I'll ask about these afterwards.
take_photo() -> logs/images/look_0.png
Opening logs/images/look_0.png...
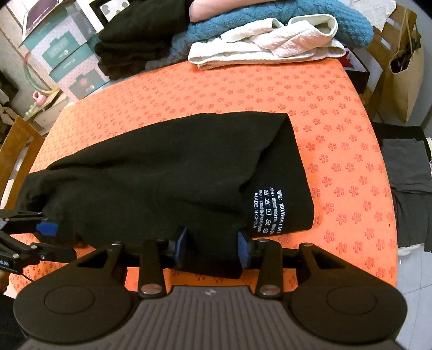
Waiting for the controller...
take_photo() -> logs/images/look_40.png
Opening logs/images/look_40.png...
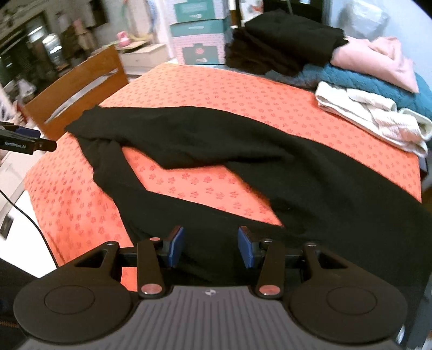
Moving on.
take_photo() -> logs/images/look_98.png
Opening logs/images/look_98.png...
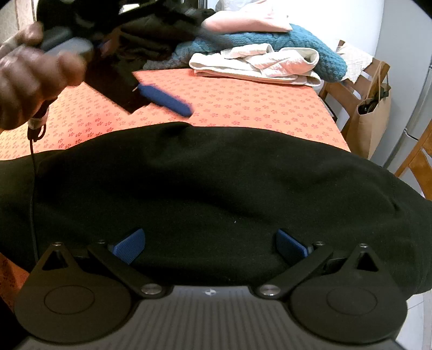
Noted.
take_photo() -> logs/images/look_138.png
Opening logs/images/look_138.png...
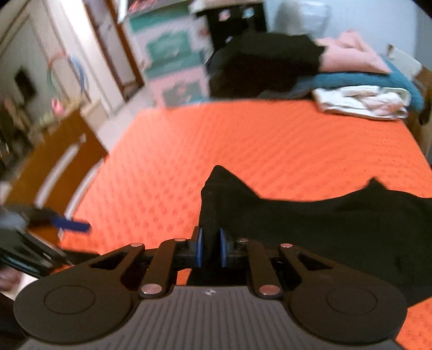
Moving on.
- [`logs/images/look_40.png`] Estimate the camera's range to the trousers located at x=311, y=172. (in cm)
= 24.6
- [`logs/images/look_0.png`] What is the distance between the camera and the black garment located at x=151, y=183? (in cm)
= 16.7
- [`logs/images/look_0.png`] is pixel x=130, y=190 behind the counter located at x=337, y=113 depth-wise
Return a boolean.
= False
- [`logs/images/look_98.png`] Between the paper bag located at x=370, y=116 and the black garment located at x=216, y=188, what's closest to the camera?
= black garment
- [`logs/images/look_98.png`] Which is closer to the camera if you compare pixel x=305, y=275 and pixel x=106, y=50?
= pixel x=305, y=275
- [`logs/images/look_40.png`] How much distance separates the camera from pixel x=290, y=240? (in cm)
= 19.6
